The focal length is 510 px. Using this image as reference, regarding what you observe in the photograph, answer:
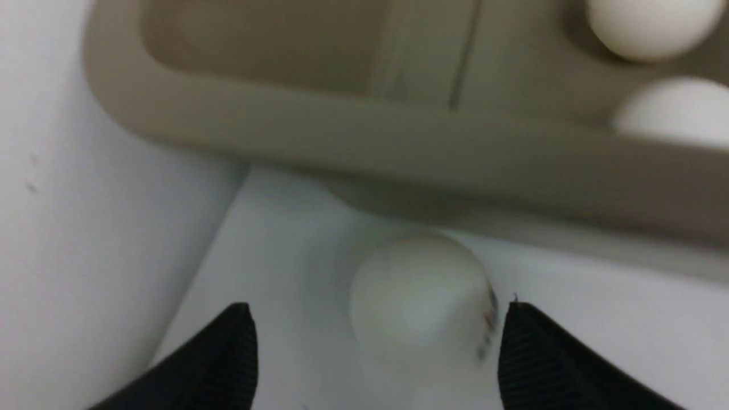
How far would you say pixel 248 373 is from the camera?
0.111 metres

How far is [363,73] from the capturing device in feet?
0.642

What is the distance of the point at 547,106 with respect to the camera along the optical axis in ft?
0.601

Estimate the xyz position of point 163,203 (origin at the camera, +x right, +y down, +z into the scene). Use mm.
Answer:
(-69, -3, 176)

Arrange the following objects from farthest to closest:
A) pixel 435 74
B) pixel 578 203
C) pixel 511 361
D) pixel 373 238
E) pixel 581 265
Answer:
pixel 435 74 > pixel 373 238 > pixel 581 265 > pixel 511 361 > pixel 578 203

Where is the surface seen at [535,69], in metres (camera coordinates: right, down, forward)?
(0.062, -0.053, 0.191)

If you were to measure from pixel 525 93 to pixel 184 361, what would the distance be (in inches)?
5.88

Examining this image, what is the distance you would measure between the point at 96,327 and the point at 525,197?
0.138 m

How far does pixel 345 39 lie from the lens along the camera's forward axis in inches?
7.23

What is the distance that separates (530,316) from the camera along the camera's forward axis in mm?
106

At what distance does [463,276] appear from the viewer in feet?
0.405

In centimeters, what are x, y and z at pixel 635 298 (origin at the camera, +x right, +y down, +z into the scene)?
(7.6, 2.5, 14.6)

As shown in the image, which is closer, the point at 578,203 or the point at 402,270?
the point at 578,203

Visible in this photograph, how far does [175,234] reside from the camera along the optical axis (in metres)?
0.183

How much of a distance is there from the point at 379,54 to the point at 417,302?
11.6 cm

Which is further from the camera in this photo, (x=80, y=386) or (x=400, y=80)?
(x=400, y=80)

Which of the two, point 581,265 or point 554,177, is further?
point 581,265

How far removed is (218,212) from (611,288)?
13.6 cm

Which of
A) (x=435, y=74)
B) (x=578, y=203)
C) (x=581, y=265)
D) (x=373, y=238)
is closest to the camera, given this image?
(x=578, y=203)

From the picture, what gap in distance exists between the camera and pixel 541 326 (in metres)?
0.101

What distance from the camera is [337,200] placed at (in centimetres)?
18.4

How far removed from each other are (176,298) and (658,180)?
0.155m

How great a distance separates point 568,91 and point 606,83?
0.53 inches
